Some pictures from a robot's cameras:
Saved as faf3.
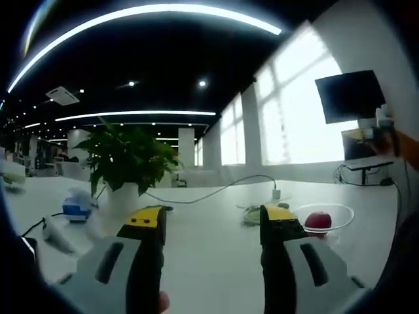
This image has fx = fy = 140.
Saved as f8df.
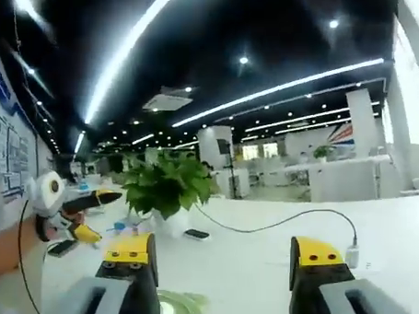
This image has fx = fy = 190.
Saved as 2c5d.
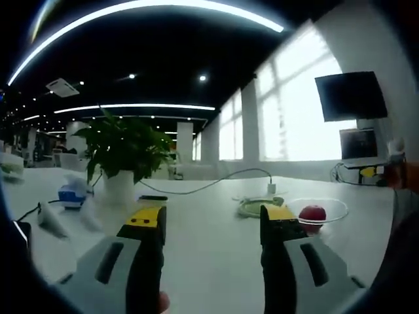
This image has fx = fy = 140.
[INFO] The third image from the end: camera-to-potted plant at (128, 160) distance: 32.8 cm.
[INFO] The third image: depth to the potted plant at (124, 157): 33.6 cm.
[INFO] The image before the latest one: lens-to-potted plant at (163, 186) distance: 66.0 cm.
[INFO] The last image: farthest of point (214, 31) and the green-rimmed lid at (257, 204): Point (214, 31).
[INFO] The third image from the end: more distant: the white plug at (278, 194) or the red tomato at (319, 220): The white plug.
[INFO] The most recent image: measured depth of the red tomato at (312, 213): 21.5 cm.
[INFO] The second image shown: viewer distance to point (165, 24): 220.7 cm.
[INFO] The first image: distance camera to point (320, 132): 121.3 cm.
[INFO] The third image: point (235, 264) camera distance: 15.9 cm.
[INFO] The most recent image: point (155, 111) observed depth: 471.4 cm.
